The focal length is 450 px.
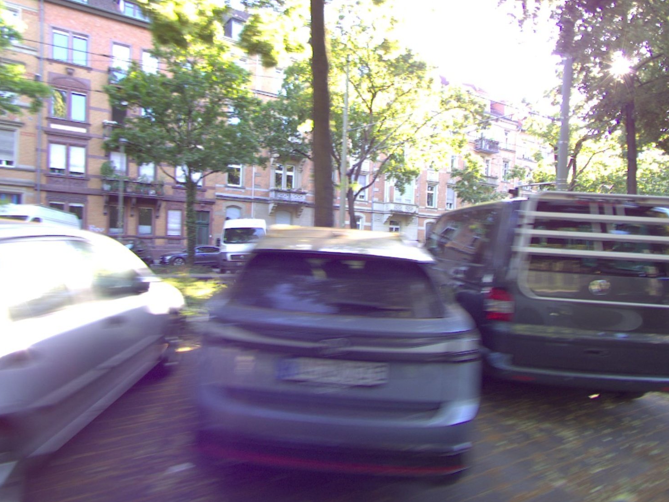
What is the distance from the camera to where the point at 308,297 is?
2.35 meters

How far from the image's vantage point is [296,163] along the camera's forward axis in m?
37.6

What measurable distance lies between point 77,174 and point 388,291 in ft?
104

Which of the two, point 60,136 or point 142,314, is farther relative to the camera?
point 60,136

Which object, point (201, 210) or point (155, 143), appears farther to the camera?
point (201, 210)

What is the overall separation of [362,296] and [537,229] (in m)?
2.27

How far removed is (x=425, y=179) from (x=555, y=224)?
144 ft

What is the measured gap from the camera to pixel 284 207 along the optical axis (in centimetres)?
3756

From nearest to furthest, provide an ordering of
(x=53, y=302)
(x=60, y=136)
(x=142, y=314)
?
(x=53, y=302) → (x=142, y=314) → (x=60, y=136)

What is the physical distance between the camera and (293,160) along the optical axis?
3766 cm

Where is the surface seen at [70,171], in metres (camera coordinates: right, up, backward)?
(-17.19, 4.93, -28.20)

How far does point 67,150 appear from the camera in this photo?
28283 millimetres

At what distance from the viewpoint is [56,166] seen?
31560mm

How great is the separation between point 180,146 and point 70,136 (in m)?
13.2

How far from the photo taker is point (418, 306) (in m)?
2.44

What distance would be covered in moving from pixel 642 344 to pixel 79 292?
444 centimetres

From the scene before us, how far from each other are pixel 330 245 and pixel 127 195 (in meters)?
31.4

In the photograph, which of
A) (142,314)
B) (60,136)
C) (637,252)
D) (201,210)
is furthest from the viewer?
(201,210)

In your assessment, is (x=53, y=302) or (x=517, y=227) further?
(x=517, y=227)

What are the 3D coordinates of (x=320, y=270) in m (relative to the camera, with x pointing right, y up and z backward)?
(-0.09, -0.11, -2.64)

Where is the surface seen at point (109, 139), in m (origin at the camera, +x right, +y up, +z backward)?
(-9.05, 4.29, -17.53)

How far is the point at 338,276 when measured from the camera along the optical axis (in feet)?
8.38

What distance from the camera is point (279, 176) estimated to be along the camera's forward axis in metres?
42.9
